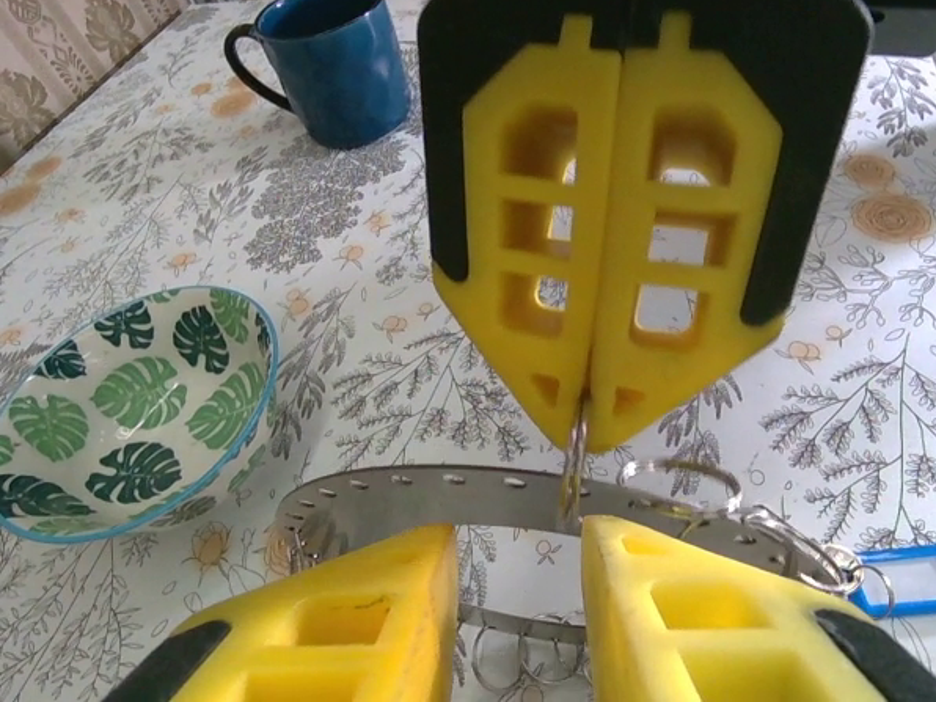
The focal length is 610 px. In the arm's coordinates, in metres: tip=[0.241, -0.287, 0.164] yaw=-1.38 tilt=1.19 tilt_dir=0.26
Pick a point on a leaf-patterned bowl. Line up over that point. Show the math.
Leaf-patterned bowl: at (142, 420)
Going straight down, the gripper lands: below the picture
Gap right in the picture ≈ -0.205 m
Gap up in the picture ≈ 0.127 m
Picture right, in the arm's axes = (cos(yaw), sin(yaw)) = (cos(-1.38), sin(-1.38)) = (0.190, -0.982)
Picture up, in the arm's axes = (-sin(yaw), cos(yaw)) = (0.982, 0.190)
Move = gap right × picture right + gap up × picture up = -0.205 × (0.190, -0.982) + 0.127 × (0.982, 0.190) = (0.086, 0.225) m
Goal = tip + move = (0.241, -0.287) + (0.086, 0.225) = (0.327, -0.062) m
Distance to move = √(0.086² + 0.225²) = 0.241 m
Lined up to begin with (within 0.02 m)? 0.241 ≥ 0.02, so no
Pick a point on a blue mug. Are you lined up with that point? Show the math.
Blue mug: at (325, 35)
Going straight down, the gripper lands: below the picture
Gap right in the picture ≈ -0.121 m
Gap up in the picture ≈ 0.347 m
Picture right, in the arm's axes = (cos(yaw), sin(yaw)) = (cos(-1.38), sin(-1.38)) = (0.190, -0.982)
Picture up, in the arm's axes = (-sin(yaw), cos(yaw)) = (0.982, 0.190)
Move = gap right × picture right + gap up × picture up = -0.121 × (0.190, -0.982) + 0.347 × (0.982, 0.190) = (0.318, 0.185) m
Goal = tip + move = (0.241, -0.287) + (0.318, 0.185) = (0.559, -0.102) m
Distance to move = √(0.318² + 0.185²) = 0.368 m
Lined up (within 0.02 m)? 0.368 ≥ 0.02, so no
